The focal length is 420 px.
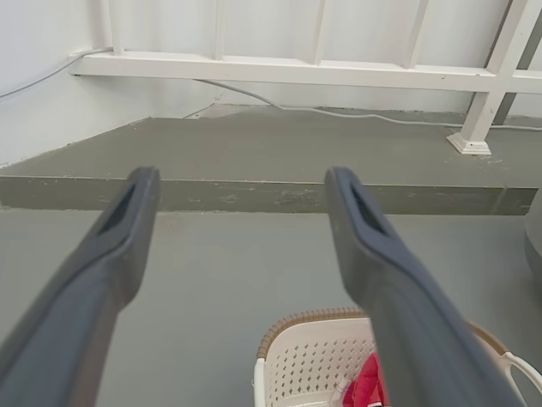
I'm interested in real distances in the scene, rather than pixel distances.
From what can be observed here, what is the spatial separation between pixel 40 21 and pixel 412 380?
2.527 feet

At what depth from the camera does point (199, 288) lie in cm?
67.9

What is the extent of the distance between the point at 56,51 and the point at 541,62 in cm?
111.7

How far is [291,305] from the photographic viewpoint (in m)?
0.678

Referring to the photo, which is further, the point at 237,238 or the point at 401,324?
the point at 237,238

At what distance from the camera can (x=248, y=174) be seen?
80.7cm

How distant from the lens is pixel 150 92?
35.74 inches

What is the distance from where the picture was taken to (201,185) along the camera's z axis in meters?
0.778

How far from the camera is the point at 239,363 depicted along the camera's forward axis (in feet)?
1.949

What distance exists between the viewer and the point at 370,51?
1.050m

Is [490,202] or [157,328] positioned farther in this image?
[490,202]

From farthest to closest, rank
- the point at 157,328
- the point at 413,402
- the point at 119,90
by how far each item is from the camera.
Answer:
the point at 119,90
the point at 157,328
the point at 413,402

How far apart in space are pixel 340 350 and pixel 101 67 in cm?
61.7

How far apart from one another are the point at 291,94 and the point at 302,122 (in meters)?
0.094

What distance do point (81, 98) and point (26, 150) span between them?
144 mm

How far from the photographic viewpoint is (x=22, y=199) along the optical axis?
2.426ft

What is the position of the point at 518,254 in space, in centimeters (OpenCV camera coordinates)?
(45.7, 9.2, 83.4)

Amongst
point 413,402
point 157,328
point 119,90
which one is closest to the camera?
point 413,402

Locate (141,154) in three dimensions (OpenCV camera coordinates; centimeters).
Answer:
(-26.2, -9.9, 81.8)

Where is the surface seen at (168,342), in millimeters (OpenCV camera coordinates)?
(-146, 195, 602)

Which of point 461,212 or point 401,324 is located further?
point 461,212

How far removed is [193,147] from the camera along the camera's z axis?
0.863 meters

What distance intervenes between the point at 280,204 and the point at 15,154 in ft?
1.666
